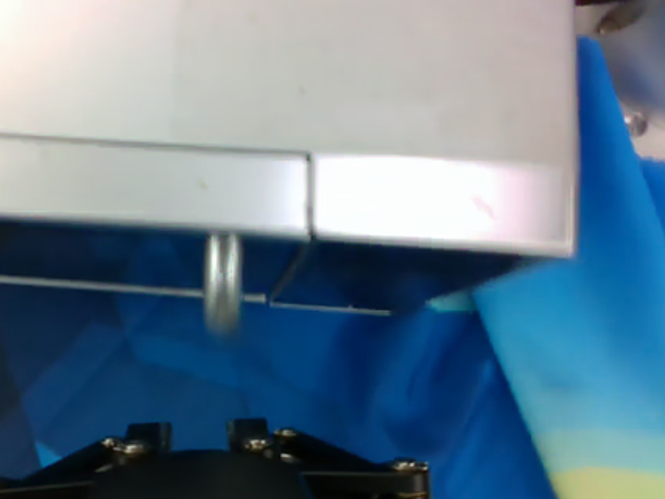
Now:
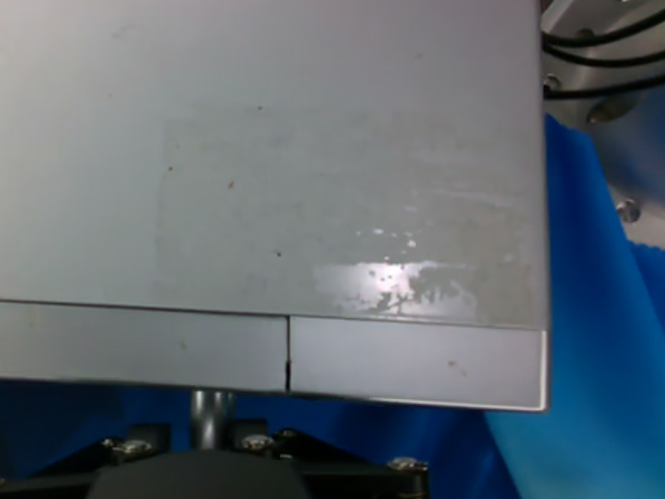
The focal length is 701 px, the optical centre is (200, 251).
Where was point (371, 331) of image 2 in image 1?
[395, 169]
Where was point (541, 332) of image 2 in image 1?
[568, 172]
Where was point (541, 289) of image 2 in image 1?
[569, 128]
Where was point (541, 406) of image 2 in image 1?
[567, 242]
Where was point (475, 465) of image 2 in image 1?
[474, 373]
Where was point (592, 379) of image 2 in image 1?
[594, 288]
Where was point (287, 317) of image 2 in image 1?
[309, 155]
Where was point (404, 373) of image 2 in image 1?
[427, 212]
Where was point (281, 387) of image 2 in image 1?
[303, 230]
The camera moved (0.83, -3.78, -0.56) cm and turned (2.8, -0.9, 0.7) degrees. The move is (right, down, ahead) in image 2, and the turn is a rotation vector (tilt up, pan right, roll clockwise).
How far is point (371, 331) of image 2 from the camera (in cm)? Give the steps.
In image 1: (395, 169)
Lens distortion: small
Without the rotation = (395, 169) rotated by (-2.8, 0.9, -0.7) degrees = (405, 201)
Parallax in y = 201 − 331 = -130 px
Pixels from centre = 201 − 251 = -50 px
Depth = (focal length × move down − pixels from centre × move ahead) ÷ parallax = (701 × (-3.78) − (-50) × (-0.56)) ÷ (-130) = (-2649.78 − 28) ÷ (-130) = -2677.78 ÷ (-130) = 20.6 cm
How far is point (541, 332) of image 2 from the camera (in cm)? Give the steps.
In image 1: (568, 172)
Lens distortion: small
Without the rotation = (568, 172) rotated by (-2.8, 0.9, -0.7) degrees = (580, 201)
Parallax in y = 201 − 332 = -131 px
Pixels from centre = 201 − 251 = -50 px
Depth = (focal length × move down − pixels from centre × move ahead) ÷ parallax = (701 × (-3.78) − (-50) × (-0.56)) ÷ (-131) = (-2649.78 − 28) ÷ (-131) = -2677.78 ÷ (-131) = 20.4 cm
